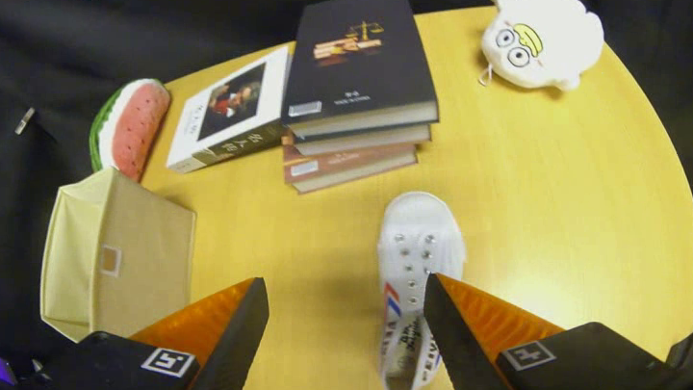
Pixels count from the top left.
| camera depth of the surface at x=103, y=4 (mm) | 469 |
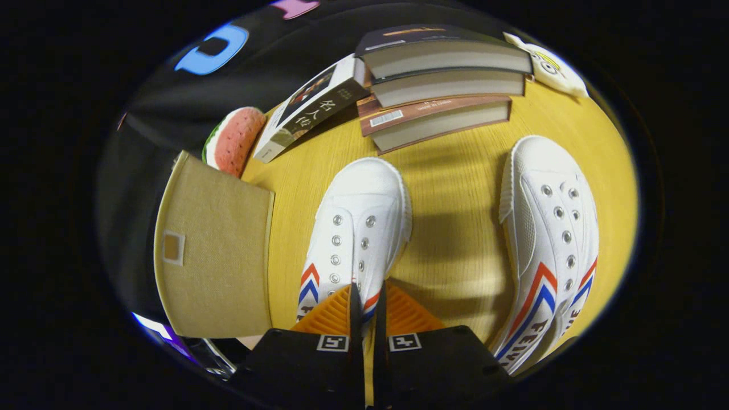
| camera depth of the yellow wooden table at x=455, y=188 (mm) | 160 |
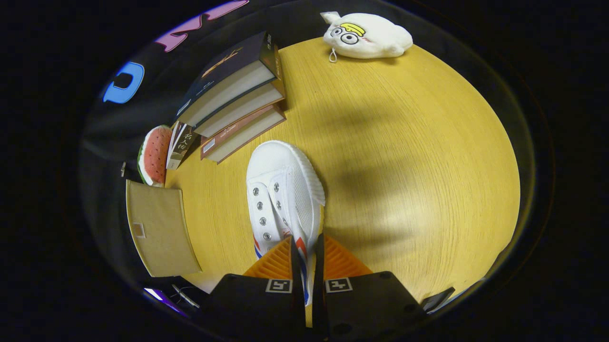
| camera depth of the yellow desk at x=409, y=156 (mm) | 145 |
